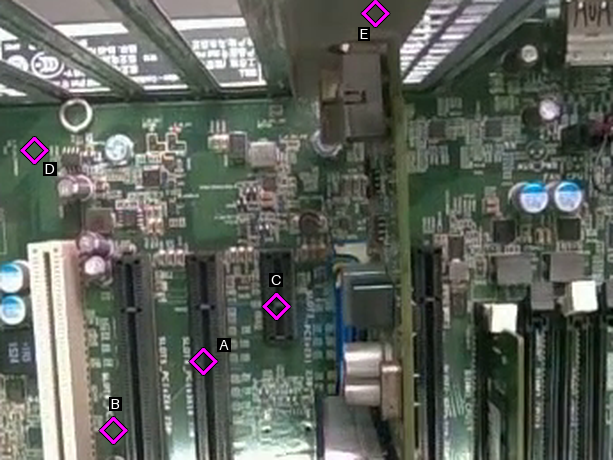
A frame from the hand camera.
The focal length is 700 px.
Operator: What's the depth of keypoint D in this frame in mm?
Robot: 199 mm from the camera.
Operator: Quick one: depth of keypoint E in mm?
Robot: About 111 mm from the camera.
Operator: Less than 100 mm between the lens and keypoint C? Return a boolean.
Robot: false
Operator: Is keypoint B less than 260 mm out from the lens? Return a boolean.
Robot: true
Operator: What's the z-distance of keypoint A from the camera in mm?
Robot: It's roughly 199 mm from the lens.
